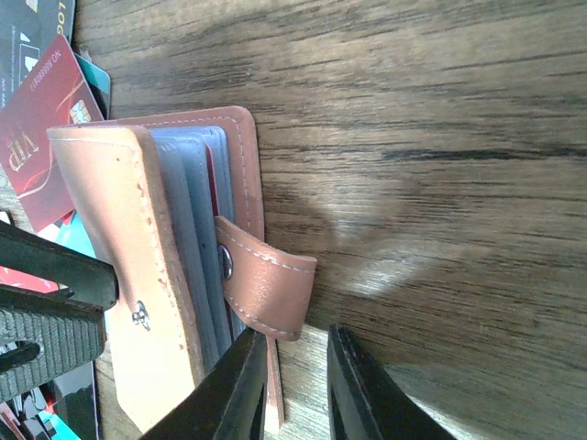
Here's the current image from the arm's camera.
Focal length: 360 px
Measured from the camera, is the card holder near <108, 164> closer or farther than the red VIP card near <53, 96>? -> closer
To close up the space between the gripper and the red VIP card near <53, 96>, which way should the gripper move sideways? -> left
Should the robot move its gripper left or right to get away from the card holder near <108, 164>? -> right
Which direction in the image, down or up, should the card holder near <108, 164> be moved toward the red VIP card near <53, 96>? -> up
